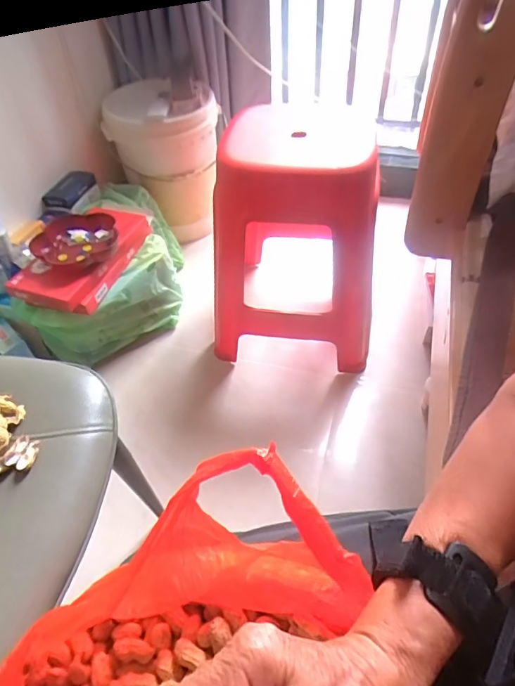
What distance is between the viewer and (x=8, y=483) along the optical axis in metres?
0.444

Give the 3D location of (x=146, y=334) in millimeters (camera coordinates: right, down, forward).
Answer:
(-274, -22, 1131)

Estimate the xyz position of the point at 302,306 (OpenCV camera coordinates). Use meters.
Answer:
(0.124, -0.103, 1.275)

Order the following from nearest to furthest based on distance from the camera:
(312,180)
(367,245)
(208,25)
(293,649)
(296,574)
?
(293,649) → (296,574) → (312,180) → (367,245) → (208,25)

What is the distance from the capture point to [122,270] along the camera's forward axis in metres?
1.031

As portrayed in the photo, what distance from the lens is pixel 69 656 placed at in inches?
13.27

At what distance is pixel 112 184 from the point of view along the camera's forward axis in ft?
4.019

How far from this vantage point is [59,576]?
422 mm

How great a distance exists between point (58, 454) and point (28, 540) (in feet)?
0.274

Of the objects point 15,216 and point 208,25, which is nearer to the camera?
point 15,216

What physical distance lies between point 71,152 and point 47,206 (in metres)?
0.160

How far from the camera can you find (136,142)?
121.2 cm

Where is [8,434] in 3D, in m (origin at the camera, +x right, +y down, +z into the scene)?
(-0.250, 0.092, 0.458)

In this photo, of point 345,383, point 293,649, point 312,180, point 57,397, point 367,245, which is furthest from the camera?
point 345,383

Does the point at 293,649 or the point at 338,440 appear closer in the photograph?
the point at 293,649

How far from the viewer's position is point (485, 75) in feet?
2.137

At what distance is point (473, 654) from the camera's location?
24.1 centimetres

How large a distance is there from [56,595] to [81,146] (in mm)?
1111

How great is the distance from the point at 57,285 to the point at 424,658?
0.867 meters

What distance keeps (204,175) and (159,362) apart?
556 millimetres

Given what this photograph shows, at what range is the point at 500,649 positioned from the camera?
0.244 m

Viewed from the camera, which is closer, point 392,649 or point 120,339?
point 392,649

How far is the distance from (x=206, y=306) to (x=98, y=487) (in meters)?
0.744
